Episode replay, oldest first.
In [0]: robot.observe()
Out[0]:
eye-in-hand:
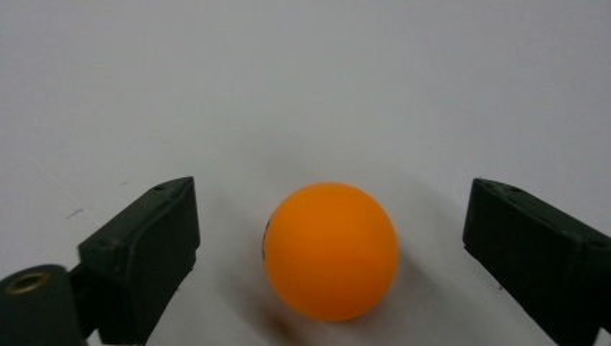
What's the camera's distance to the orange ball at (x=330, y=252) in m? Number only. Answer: 0.080
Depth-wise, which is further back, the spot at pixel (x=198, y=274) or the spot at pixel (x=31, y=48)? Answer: spot at pixel (x=31, y=48)
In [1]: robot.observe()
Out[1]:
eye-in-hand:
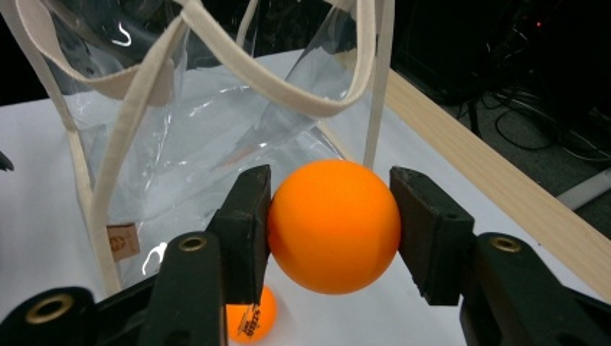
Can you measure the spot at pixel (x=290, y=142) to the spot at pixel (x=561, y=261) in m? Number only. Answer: 0.297
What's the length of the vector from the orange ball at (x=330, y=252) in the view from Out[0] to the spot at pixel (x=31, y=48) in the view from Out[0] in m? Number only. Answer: 0.184
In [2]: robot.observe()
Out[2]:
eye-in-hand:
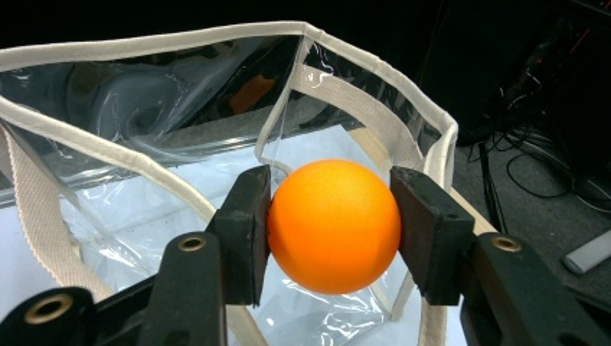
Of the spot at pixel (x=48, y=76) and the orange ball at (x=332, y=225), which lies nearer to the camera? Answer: orange ball at (x=332, y=225)
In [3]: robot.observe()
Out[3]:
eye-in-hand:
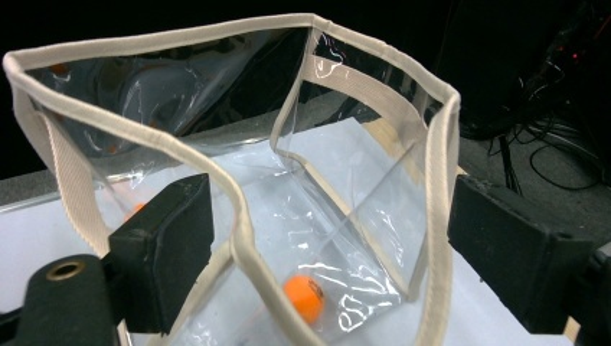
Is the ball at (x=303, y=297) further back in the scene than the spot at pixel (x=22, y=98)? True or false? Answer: true
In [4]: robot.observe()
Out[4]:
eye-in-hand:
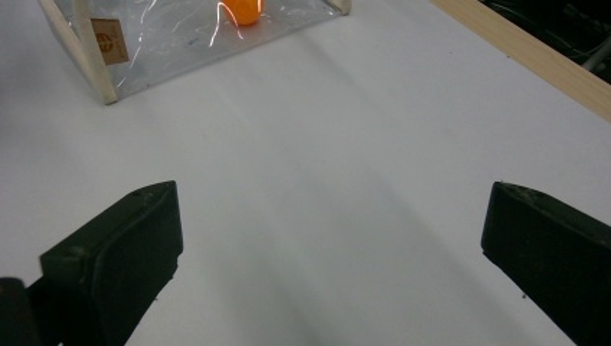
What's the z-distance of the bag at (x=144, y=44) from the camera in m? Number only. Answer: 0.279
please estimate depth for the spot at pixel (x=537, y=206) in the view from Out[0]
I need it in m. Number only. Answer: 0.073
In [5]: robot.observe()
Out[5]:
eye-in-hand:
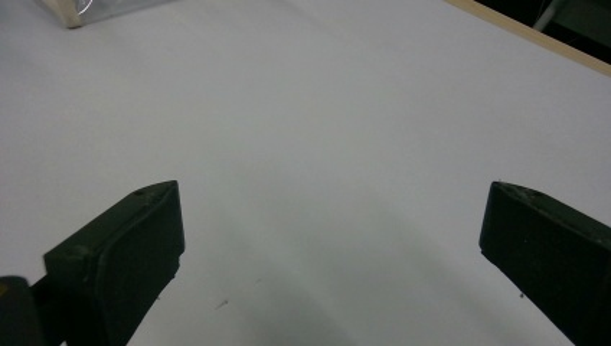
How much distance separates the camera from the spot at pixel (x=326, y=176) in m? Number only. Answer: 0.190
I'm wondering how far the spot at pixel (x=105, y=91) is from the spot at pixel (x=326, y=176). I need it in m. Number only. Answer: 0.161
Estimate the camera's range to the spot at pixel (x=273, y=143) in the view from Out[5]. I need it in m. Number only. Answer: 0.201
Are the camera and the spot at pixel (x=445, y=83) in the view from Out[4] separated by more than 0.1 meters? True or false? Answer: true
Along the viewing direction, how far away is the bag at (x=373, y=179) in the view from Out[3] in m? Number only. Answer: 0.401
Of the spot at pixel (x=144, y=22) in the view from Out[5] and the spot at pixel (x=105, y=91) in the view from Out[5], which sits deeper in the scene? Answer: spot at pixel (x=144, y=22) in the view from Out[5]
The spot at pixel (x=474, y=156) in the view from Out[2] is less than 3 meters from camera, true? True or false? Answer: true
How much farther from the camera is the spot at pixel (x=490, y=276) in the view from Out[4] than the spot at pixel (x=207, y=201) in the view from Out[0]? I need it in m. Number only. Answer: 0.072
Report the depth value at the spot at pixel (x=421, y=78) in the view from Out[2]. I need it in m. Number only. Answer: 1.384
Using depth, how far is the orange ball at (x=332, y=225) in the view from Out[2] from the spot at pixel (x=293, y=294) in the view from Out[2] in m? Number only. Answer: 0.244
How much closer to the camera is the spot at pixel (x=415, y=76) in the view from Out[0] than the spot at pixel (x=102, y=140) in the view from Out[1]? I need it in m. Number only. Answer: 0.163
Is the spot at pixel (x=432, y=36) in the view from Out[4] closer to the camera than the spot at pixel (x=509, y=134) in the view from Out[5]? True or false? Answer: false
